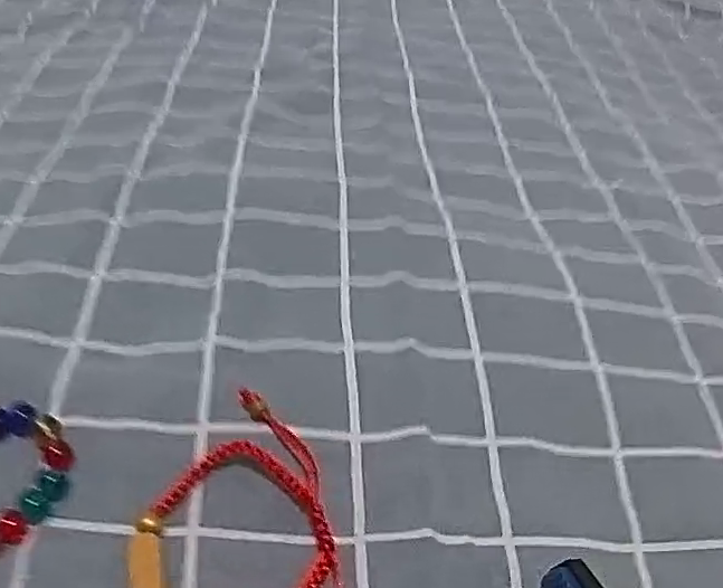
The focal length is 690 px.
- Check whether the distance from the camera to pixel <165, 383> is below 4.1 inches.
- no
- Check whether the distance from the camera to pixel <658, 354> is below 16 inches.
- yes
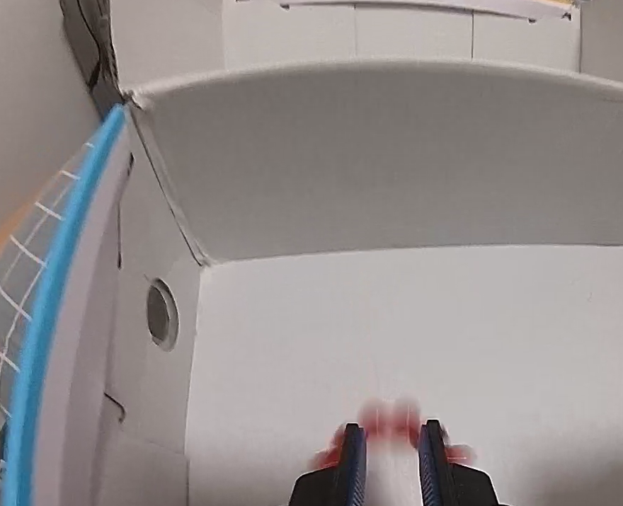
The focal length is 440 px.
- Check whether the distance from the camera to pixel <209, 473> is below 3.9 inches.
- no
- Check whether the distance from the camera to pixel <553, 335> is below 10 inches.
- yes
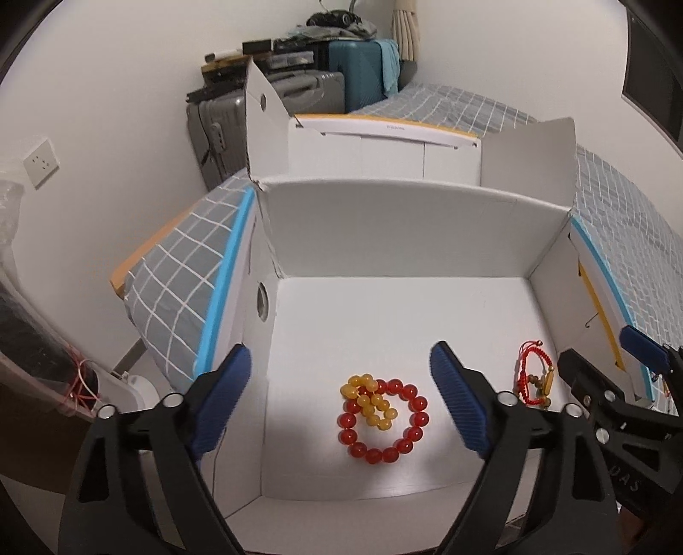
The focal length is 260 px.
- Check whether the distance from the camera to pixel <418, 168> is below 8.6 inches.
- no
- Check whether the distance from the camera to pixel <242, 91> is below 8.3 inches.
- no
